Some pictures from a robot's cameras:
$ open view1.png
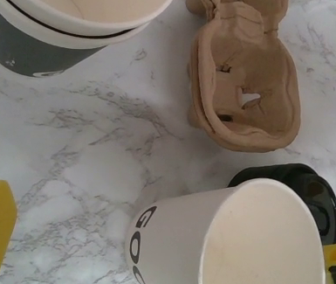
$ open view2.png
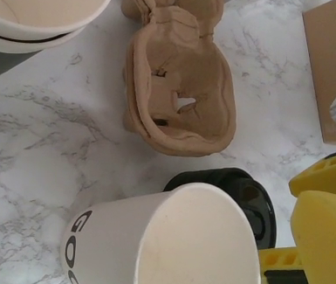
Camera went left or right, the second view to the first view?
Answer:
left
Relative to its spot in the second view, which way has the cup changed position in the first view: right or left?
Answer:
right
